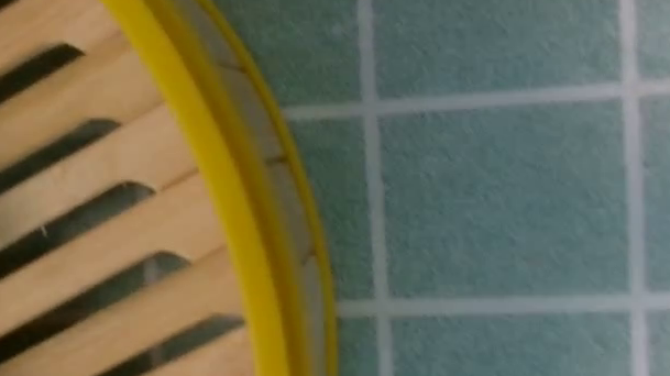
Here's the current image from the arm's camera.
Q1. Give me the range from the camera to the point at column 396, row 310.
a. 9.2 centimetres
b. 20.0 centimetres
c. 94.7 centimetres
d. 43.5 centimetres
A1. b.

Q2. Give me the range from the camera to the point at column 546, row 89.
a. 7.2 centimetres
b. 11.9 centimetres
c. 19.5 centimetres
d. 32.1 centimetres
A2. c.

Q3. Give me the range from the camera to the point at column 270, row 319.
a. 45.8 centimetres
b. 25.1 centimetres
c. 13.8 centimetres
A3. c.

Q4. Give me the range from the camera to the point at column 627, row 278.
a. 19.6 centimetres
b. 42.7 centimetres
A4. a.

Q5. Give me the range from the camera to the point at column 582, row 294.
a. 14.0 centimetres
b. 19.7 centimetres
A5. b.

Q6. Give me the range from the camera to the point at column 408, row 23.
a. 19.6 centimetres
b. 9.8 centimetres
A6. a.

